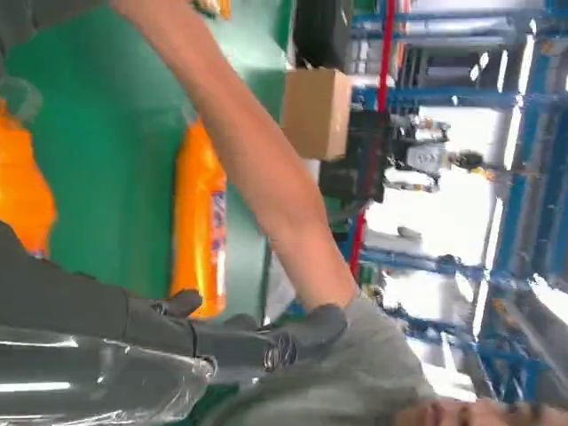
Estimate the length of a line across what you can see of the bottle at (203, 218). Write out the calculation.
Physical size ≈ 6.9 cm
Endpoints: (174, 218), (225, 219)
Size in pixels = sqrt((225 - 174)^2 + (219 - 218)^2) = 51 px
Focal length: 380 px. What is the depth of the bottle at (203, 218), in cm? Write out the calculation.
Depth = focal length * physical size / size in pixels = 380 * 6.9 / 51 = 51.4 cm
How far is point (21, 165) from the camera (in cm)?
24.7
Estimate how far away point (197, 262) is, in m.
0.503
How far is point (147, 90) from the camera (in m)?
0.447
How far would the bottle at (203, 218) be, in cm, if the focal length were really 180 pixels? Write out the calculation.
Depth = focal length * physical size / size in pixels = 180 * 6.9 / 51 = 24.4 cm
